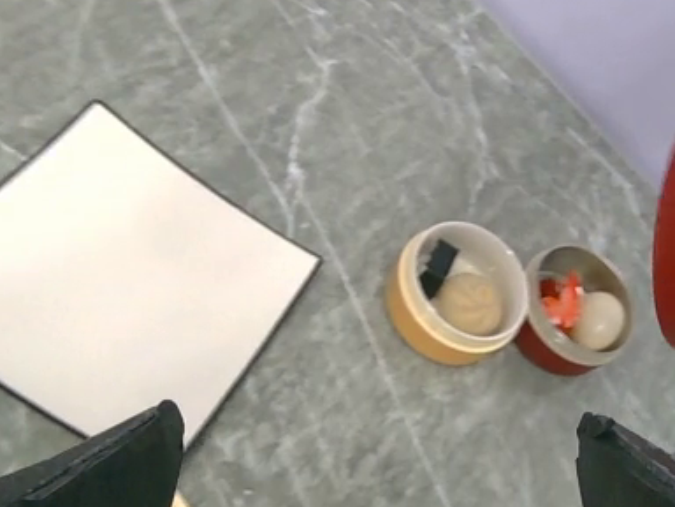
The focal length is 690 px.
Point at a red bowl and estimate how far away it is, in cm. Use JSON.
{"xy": [544, 347], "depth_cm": 59.6}
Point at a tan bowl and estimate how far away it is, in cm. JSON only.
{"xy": [412, 315], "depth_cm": 54.7}
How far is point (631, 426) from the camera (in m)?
0.651
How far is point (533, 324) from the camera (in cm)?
59.1
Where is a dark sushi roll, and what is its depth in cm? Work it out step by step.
Location: (438, 257)
Edge pixels: (425, 293), (448, 243)
Size in pixels = sqrt((448 - 425)^2 + (293 - 243)^2) = 55 px
Actual size ≈ 4.5 cm
Depth = focal length * actual size / size in pixels = 690 * 4.5 / 55 = 56.5 cm
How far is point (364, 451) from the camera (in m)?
0.529
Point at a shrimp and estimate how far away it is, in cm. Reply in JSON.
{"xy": [559, 296], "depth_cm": 61.7}
